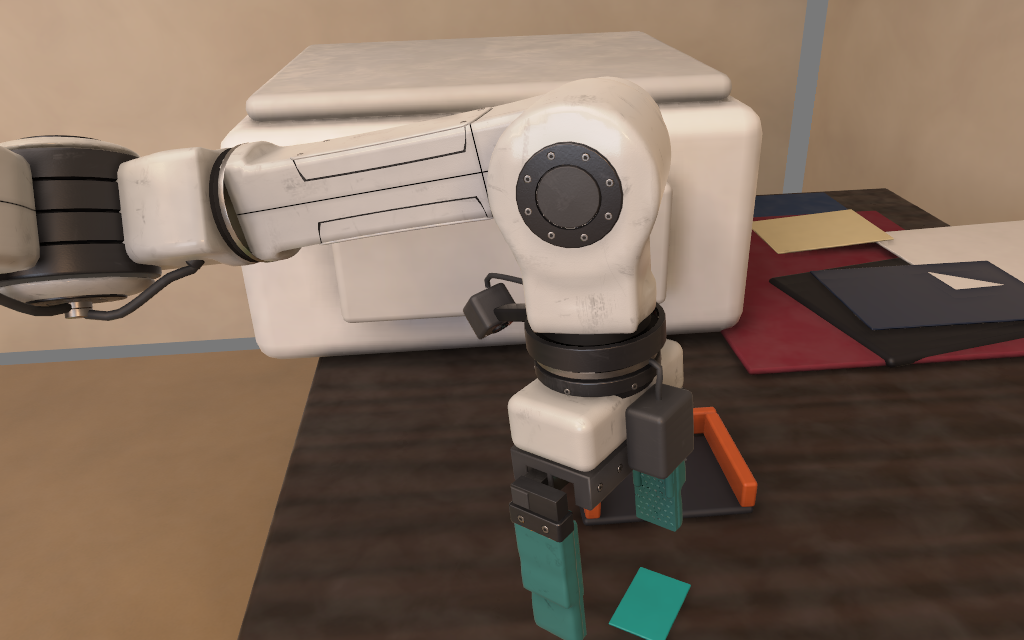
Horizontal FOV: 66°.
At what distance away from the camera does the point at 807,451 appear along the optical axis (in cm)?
76.1

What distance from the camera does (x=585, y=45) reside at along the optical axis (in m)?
1.114

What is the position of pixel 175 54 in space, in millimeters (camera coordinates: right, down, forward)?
(-969, -765, 2261)

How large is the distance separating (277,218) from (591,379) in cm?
21.5

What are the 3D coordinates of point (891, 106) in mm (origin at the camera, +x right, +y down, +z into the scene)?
(926, -521, 1917)

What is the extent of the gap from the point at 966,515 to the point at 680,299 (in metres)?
0.378

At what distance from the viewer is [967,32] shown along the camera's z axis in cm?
161.8

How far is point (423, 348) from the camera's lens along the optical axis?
3.123 feet

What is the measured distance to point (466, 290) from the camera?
2.776ft

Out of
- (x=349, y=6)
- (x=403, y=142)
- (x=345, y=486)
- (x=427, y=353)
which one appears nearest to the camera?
(x=403, y=142)

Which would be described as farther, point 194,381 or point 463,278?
point 194,381

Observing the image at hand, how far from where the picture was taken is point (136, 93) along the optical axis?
2.300 metres

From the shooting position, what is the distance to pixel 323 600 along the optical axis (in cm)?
60.9

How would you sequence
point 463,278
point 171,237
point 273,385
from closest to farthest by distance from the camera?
point 171,237
point 463,278
point 273,385

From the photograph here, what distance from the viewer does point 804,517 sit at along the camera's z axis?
677 mm

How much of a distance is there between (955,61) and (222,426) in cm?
201.4

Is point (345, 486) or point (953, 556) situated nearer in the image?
point (953, 556)

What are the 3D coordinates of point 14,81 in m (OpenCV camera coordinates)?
(-1.432, -0.687, 2.260)

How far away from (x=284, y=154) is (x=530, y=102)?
15.1cm

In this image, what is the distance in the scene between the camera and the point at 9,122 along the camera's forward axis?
2308mm

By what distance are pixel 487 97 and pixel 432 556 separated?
0.486 m

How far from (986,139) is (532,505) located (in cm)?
159.4

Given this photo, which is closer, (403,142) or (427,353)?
(403,142)
